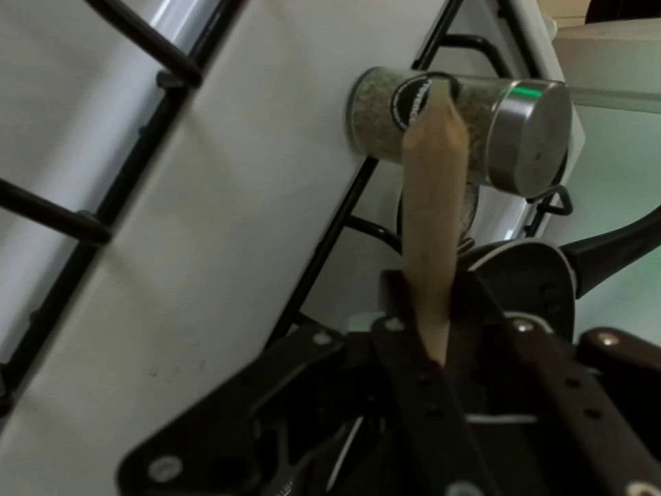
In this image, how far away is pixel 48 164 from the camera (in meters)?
0.18

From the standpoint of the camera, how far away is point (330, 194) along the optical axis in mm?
250

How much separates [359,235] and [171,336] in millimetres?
116

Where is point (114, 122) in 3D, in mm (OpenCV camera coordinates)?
(-78, -45, 183)

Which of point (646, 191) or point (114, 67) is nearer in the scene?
point (114, 67)

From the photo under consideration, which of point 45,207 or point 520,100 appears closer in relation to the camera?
point 45,207

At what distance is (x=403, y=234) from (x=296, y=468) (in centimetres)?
7.0

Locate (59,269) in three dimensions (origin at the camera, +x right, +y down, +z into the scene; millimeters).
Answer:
(-94, 8, 177)

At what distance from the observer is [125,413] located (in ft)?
0.67

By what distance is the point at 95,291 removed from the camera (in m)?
0.18

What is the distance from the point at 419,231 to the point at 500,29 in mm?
239

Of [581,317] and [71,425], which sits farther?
[581,317]

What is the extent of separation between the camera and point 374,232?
0.26 m

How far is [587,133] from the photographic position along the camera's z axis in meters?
0.55

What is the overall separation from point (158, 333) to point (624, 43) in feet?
1.91

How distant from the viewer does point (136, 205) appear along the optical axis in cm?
18.3

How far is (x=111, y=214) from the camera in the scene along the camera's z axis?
178mm
